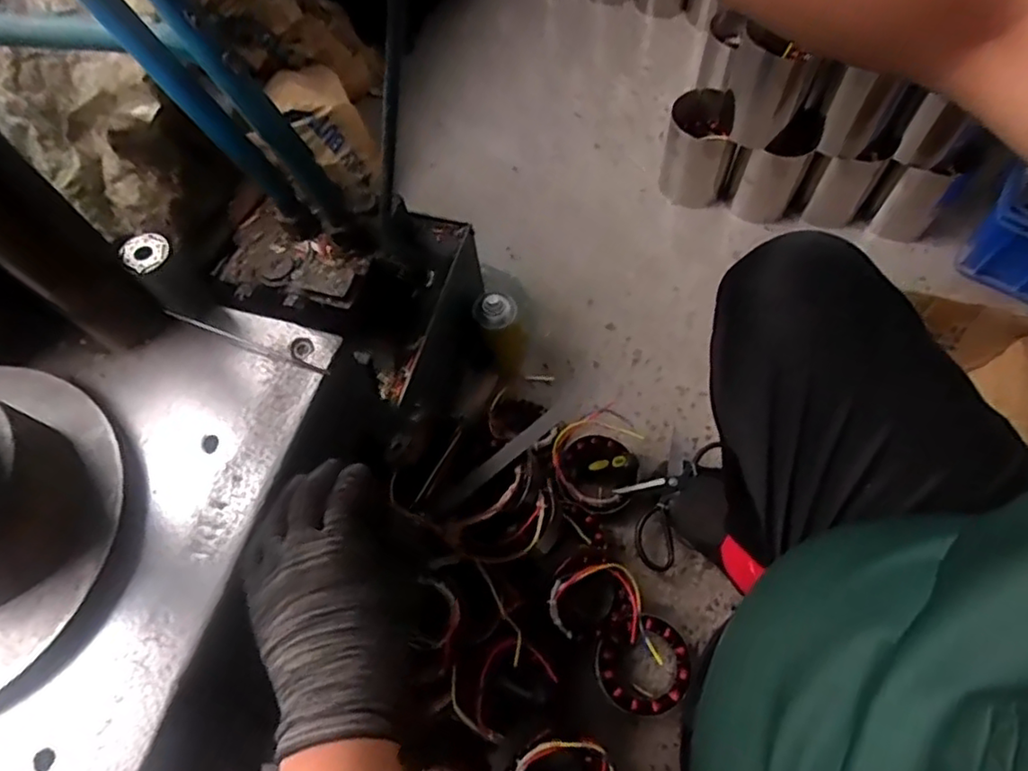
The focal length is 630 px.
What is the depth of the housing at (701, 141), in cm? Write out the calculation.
Edge pixels: (709, 88), (689, 208)
Physical size ≈ 21.8 cm
Size in the image = √((709 − 689)² + (208 − 88)²) = 122 px
Depth = focal length × physical size / size in the image = 630 × 21.8 / 122 = 112.6 cm
